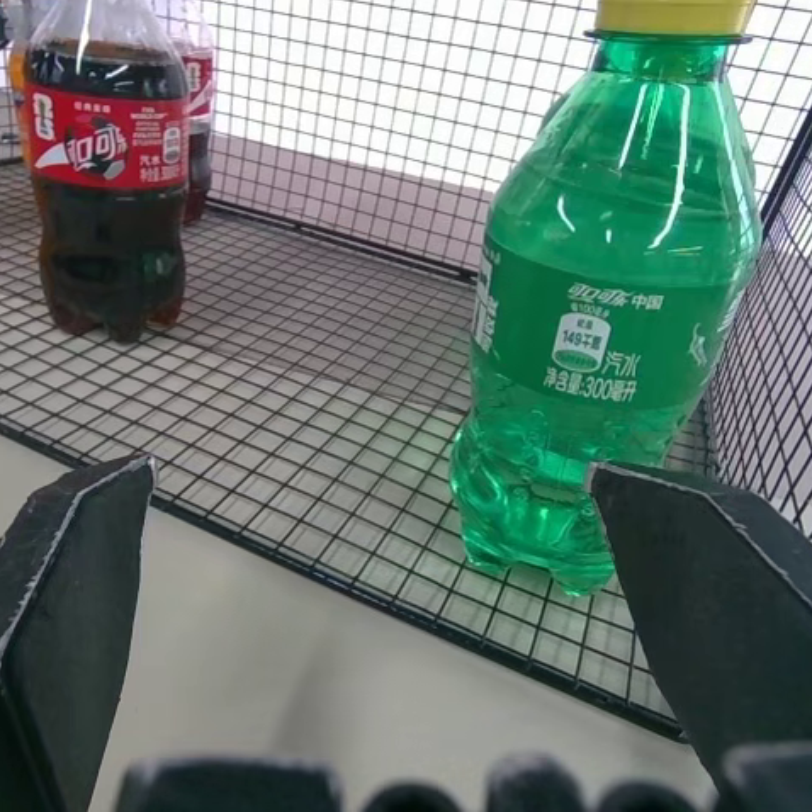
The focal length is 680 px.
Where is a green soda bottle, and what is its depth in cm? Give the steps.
Pixel: (609, 313)
Edge pixels: (482, 252), (734, 314)
Size in the image = sqrt((734 - 482)**2 + (314 - 252)**2) = 260 px
Physical size ~ 5.8 cm
Distance from the camera = focal length * physical size / size in the image = 680 * 5.8 / 260 = 15.2 cm
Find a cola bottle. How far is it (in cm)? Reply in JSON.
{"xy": [109, 169], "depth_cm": 26.7}
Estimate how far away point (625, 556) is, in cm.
9.4
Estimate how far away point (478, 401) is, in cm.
18.5
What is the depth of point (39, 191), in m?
0.274
